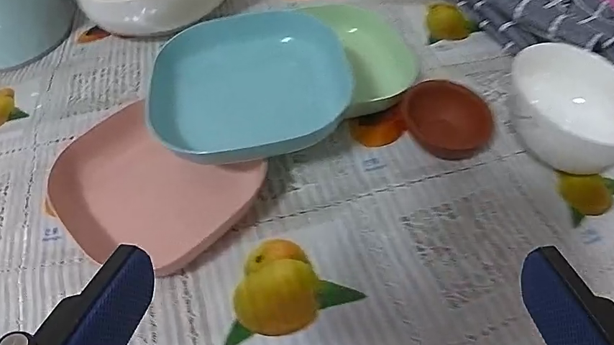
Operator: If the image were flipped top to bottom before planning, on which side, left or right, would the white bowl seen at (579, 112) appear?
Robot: Right.
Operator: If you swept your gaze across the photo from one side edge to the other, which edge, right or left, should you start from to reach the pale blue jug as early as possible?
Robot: Left.
